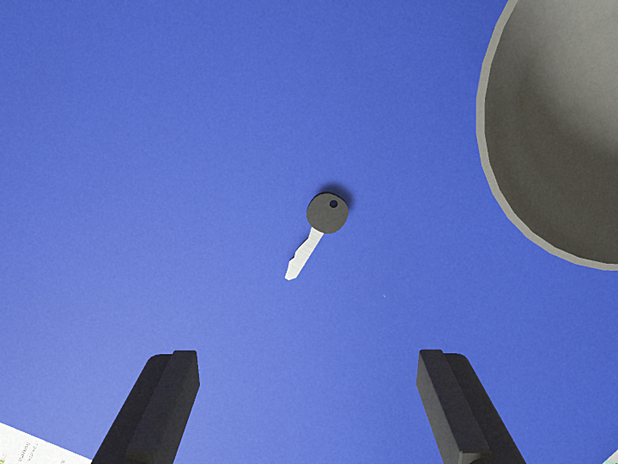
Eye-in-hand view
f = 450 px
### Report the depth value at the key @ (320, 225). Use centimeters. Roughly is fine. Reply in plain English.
In camera coordinates, the key @ (320, 225) has a depth of 22 centimeters.

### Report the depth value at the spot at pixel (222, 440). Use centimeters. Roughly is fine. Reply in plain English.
In camera coordinates, the spot at pixel (222, 440) has a depth of 27 centimeters.

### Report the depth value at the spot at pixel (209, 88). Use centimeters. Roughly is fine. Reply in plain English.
In camera coordinates, the spot at pixel (209, 88) has a depth of 20 centimeters.

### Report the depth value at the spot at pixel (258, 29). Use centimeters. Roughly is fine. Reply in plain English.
In camera coordinates, the spot at pixel (258, 29) has a depth of 19 centimeters.

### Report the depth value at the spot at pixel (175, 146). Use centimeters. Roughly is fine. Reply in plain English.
In camera coordinates, the spot at pixel (175, 146) has a depth of 21 centimeters.

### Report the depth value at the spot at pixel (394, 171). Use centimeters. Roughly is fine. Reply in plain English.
In camera coordinates, the spot at pixel (394, 171) has a depth of 21 centimeters.

